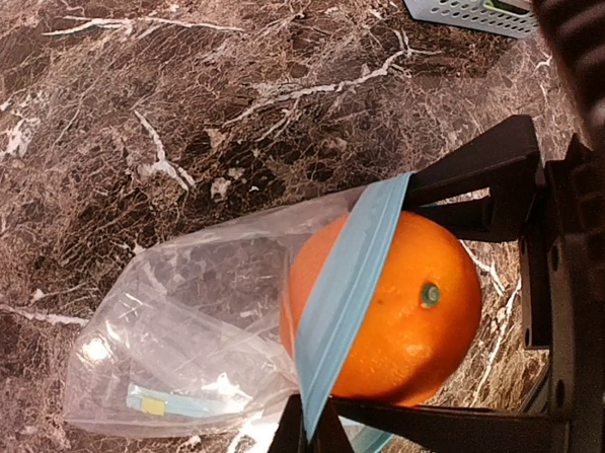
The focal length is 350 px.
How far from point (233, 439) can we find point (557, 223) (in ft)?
0.72

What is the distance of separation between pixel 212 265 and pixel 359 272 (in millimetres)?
144

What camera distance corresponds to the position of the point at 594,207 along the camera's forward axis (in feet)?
0.26

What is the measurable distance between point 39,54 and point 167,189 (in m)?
0.17

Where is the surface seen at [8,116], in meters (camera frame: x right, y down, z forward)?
(-0.218, -0.081, 0.184)

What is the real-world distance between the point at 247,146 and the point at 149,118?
7.2 centimetres

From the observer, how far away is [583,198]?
0.08 metres

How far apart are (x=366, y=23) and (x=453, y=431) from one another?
0.31 m

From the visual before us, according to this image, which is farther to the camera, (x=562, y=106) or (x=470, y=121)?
(x=562, y=106)

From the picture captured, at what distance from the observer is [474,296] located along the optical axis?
0.330ft

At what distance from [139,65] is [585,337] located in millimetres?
285

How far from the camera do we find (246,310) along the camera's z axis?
0.694ft

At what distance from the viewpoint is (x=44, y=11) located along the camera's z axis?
0.20 metres

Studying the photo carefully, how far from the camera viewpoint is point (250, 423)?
0.20 meters

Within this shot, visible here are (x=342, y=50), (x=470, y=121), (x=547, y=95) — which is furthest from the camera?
(x=547, y=95)

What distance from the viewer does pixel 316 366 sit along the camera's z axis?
7.4cm

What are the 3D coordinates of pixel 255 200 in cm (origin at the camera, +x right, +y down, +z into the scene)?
(-3.1, -1.7, 22.7)

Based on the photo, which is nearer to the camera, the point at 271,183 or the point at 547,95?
the point at 271,183

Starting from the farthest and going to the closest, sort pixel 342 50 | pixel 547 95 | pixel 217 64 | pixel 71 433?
1. pixel 547 95
2. pixel 342 50
3. pixel 217 64
4. pixel 71 433

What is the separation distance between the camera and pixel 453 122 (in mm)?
284

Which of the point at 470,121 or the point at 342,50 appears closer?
the point at 342,50

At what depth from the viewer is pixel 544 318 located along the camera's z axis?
106 mm

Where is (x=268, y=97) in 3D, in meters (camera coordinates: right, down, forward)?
(-0.025, -0.093, 0.240)
